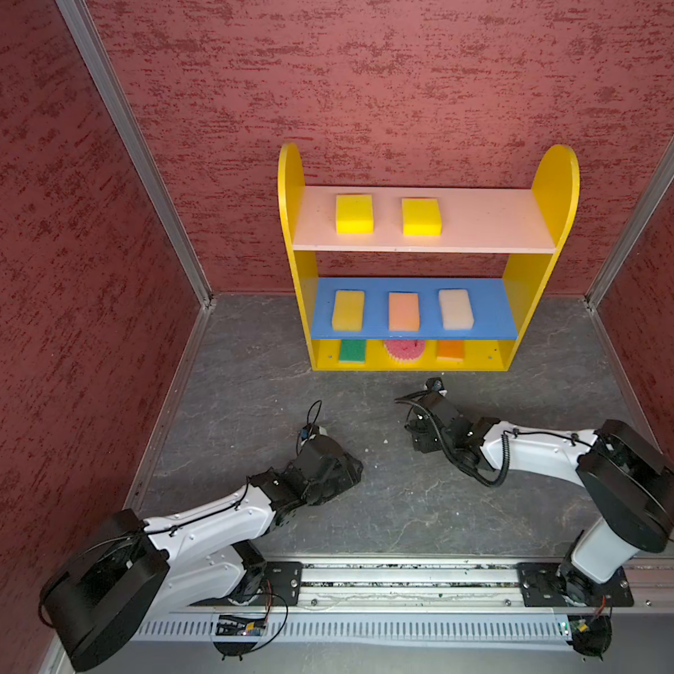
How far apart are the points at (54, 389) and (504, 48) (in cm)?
101.5
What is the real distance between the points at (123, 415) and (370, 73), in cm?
87.8
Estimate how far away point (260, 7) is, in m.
0.719
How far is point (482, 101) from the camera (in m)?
0.842
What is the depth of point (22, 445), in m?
0.634
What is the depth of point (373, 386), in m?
1.037
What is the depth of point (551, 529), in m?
0.822
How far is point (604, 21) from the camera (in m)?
0.740
